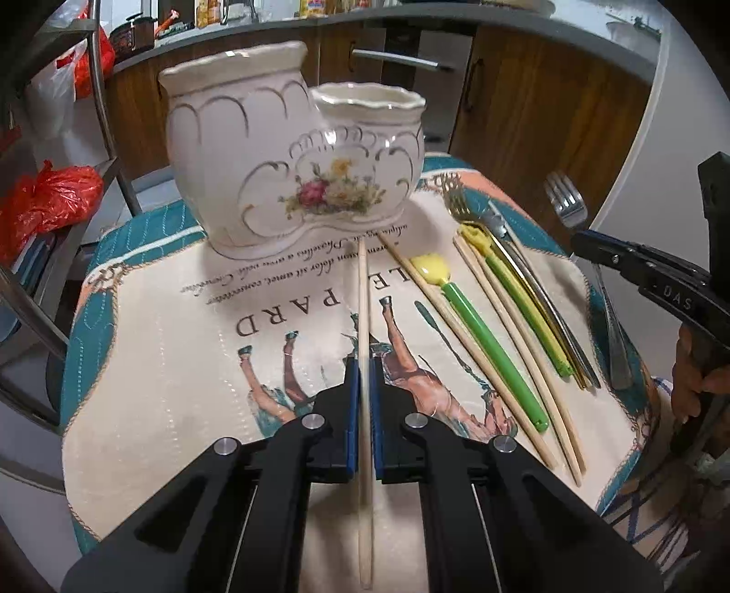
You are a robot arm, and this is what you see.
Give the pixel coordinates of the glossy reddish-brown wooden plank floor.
I'd need a view that shows the glossy reddish-brown wooden plank floor, and this one doesn't.
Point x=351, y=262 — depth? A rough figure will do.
183 mm
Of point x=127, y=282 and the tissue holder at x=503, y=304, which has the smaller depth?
I don't see any tissue holder in this image.
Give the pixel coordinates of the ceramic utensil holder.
x=292, y=155
